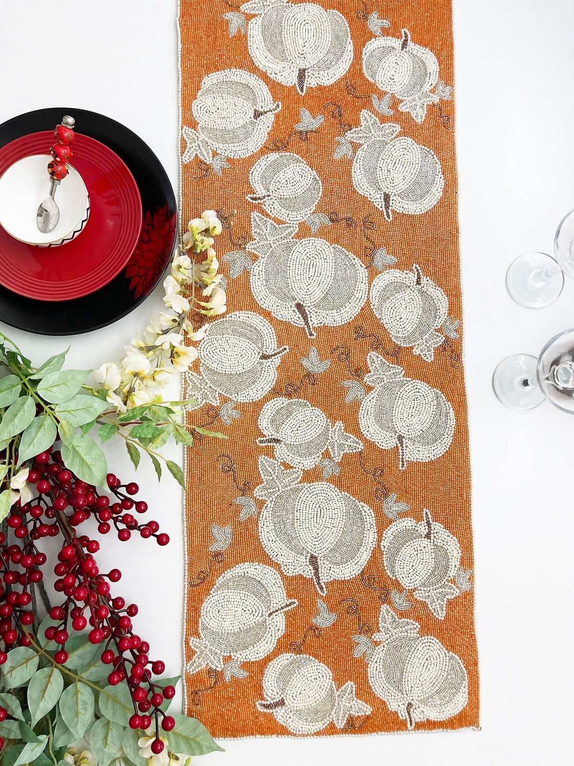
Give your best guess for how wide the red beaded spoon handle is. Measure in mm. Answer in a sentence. The span of the red beaded spoon handle from edge to edge is 21 mm.
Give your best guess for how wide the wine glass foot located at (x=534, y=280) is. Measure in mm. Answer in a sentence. The span of the wine glass foot located at (x=534, y=280) from edge to edge is 73 mm.
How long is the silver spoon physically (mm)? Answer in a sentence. At its longest, the silver spoon measures roughly 137 mm.
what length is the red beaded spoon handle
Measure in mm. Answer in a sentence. Judging from the image, the red beaded spoon handle is about 70 mm long.
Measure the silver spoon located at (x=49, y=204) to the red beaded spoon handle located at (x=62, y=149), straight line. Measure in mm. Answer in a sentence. The distance separating the silver spoon located at (x=49, y=204) and the red beaded spoon handle located at (x=62, y=149) is roughly 81 mm.
